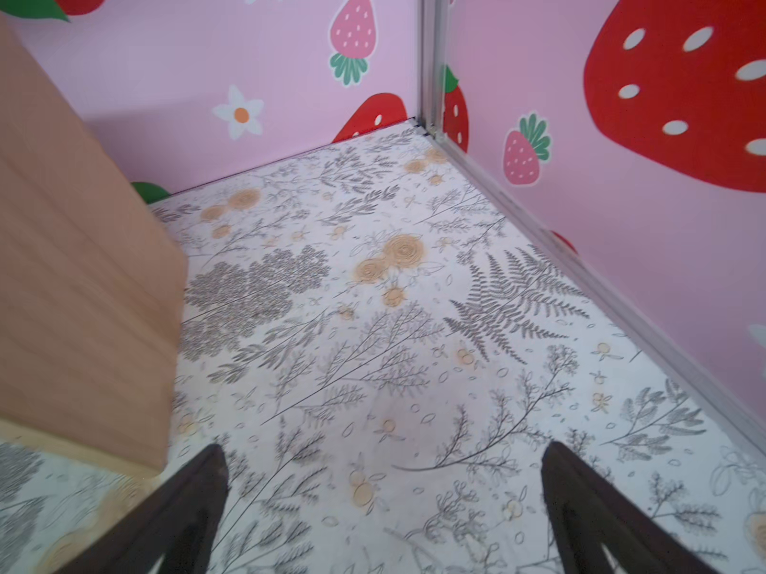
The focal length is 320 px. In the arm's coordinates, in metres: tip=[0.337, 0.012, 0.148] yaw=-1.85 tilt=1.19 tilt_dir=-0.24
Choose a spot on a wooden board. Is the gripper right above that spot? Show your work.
Wooden board: pixel (59, 266)
Going straight down, the gripper lands at: (403, 524)
Gap right in the image ≈ -0.181 m
Gap up in the image ≈ 0.101 m
Image right, in the arm's axes = (cos(yaw), sin(yaw)) = (cos(-1.85), sin(-1.85)) = (-0.276, -0.961)
Image up, in the arm's axes = (-sin(yaw), cos(yaw)) = (0.961, -0.276)
Move = gap right × image right + gap up × image up = -0.181 × (-0.276, -0.961) + 0.101 × (0.961, -0.276) = (0.147, 0.146) m
Target = tip + move = (0.337, 0.012) + (0.147, 0.146) = (0.484, 0.158) m
Distance to move = √(0.147² + 0.146²) = 0.207 m
Lined up (within 0.02 m)? 0.207 ≥ 0.02, so no
